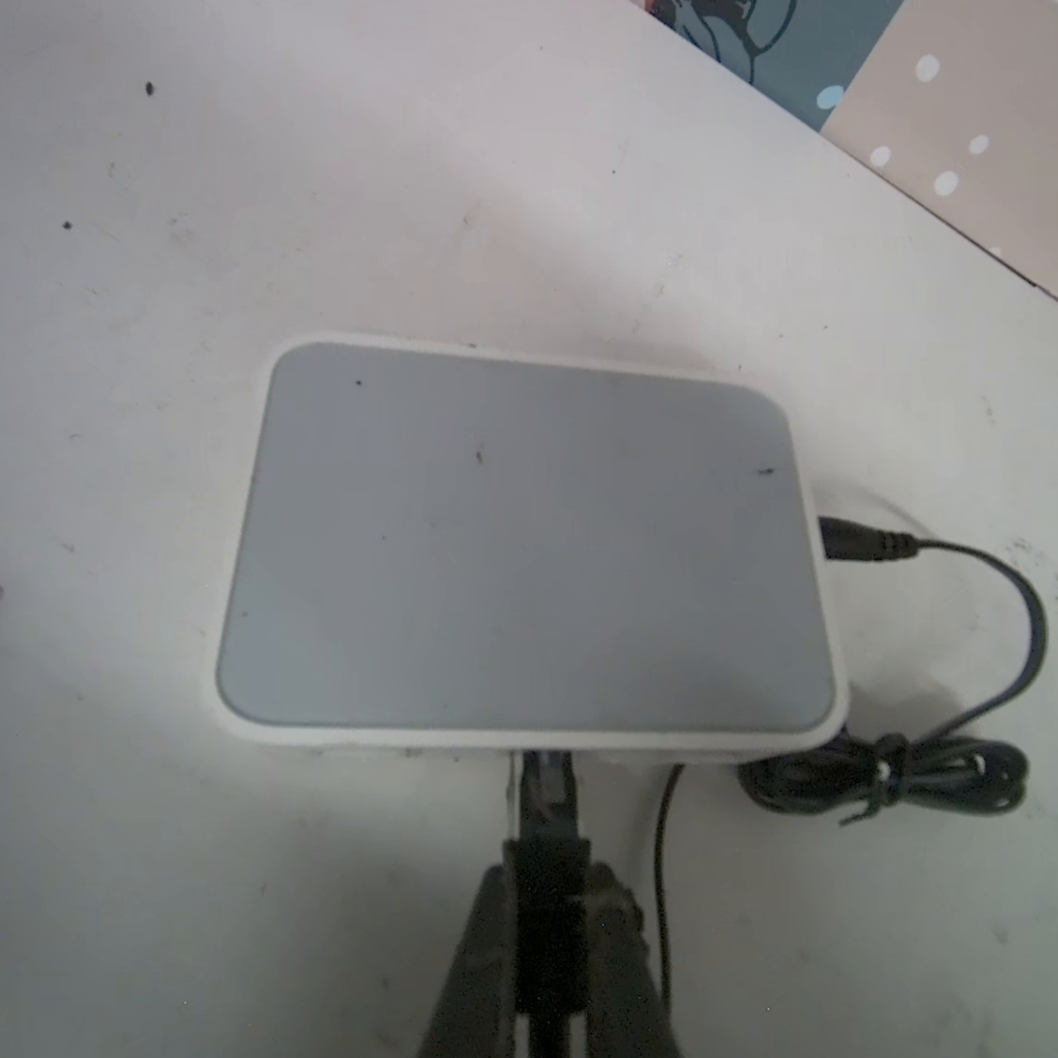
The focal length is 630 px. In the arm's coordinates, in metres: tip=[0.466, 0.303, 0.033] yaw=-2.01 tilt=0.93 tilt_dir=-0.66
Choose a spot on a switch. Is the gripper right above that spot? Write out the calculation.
Switch: pixel (530, 536)
Spot straight below the gripper: (541, 896)
Error right in the image ≈ -0.004 m
Error up in the image ≈ 0.052 m
Image right, in the arm's axes = (cos(yaw), sin(yaw)) = (cos(-2.01), sin(-2.01)) = (-0.425, -0.905)
Image up, in the arm's axes = (-sin(yaw), cos(yaw)) = (0.905, -0.425)
Move = error right × image right + error up × image up = -0.004 × (-0.425, -0.905) + 0.052 × (0.905, -0.425) = (0.049, -0.018) m
Goal = tip + move = (0.466, 0.303) + (0.049, -0.018) = (0.515, 0.285) m
Length of the move = √(0.049² + (-0.018)²) = 0.052 m
Lined up (within 0.02 m)? 0.052 ≥ 0.02, so no
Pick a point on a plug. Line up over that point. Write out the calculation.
Plug: pixel (549, 790)
Spot straight below the gripper: (541, 896)
Error right in the image ≈ 0.001 m
Error up in the image ≈ 0.014 m
Image right, in the arm's axes = (cos(yaw), sin(yaw)) = (cos(-2.01), sin(-2.01)) = (-0.425, -0.905)
Image up, in the arm's axes = (-sin(yaw), cos(yaw)) = (0.905, -0.425)
Move = error right × image right + error up × image up = 0.001 × (-0.425, -0.905) + 0.014 × (0.905, -0.425) = (0.012, -0.007) m
Goal = tip + move = (0.466, 0.303) + (0.012, -0.007) = (0.478, 0.296) m
Length of the move = √(0.012² + (-0.007)²) = 0.014 m
Lined up to begin with (within 0.02 m)? 0.014 < 0.02, so yes
